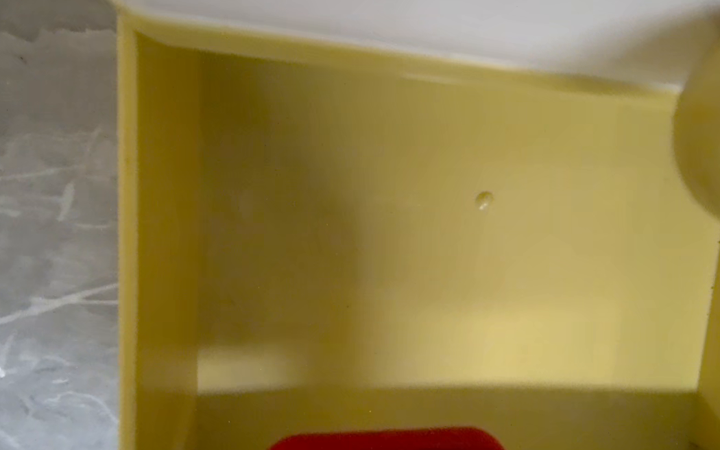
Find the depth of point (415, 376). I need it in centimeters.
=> 15.7 centimeters
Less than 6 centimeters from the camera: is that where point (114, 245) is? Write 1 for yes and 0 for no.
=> 0
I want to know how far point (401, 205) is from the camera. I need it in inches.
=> 6.2 inches
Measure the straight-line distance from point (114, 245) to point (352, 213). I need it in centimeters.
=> 7.5 centimeters
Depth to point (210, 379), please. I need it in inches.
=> 5.8 inches
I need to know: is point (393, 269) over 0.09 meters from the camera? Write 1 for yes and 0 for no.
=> 1
